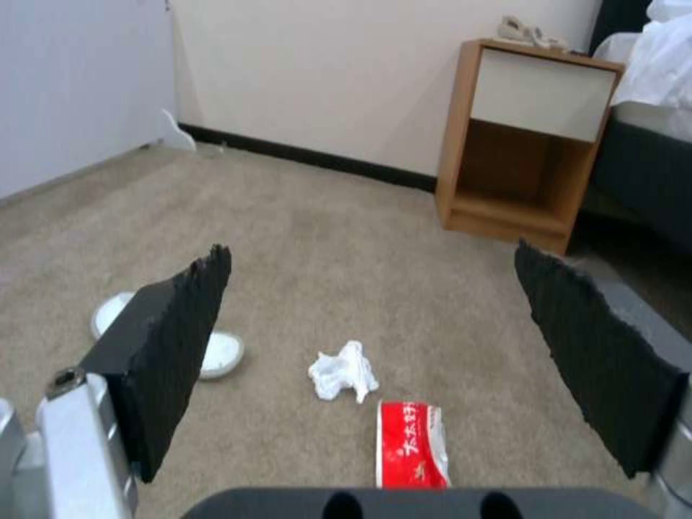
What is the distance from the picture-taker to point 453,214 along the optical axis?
3.810 feet

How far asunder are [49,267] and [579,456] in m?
1.003

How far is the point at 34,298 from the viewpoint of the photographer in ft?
2.093

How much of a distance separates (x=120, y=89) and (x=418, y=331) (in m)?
1.147

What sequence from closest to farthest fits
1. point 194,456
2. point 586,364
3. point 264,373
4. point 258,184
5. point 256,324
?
1. point 586,364
2. point 194,456
3. point 264,373
4. point 256,324
5. point 258,184

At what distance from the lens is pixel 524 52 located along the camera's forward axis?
3.216 feet

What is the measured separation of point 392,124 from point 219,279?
4.464ft

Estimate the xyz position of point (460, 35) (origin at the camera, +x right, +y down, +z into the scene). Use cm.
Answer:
(40.2, -59.4, 125.0)

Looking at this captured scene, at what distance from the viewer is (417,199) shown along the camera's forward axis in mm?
1350

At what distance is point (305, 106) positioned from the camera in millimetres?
1417

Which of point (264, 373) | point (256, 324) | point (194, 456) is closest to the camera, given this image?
point (194, 456)

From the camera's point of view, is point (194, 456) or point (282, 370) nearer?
point (194, 456)

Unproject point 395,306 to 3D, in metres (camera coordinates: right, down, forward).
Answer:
(0.108, 0.080, 0.788)

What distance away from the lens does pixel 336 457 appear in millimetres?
484

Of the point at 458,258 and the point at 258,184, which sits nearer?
the point at 458,258

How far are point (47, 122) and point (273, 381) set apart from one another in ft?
2.911

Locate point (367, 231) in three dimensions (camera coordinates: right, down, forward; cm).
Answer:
(6.1, -6.1, 107.1)

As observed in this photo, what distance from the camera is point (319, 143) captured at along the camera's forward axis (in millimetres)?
1461

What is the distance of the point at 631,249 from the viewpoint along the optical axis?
4.061 ft

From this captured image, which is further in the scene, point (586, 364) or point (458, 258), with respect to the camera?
point (458, 258)

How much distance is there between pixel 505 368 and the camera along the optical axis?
2.223 ft

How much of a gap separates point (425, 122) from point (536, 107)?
43.6cm

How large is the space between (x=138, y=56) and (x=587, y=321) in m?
1.505
